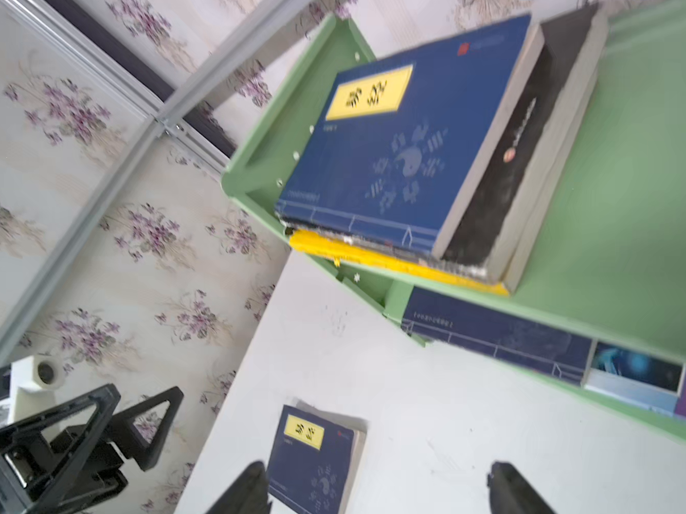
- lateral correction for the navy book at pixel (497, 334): Right.
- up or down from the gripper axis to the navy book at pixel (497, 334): Down.
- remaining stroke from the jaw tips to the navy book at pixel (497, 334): 199 mm.
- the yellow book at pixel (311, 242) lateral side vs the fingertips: Left.
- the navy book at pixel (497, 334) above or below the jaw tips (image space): Above.
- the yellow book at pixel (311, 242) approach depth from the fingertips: 215 mm.
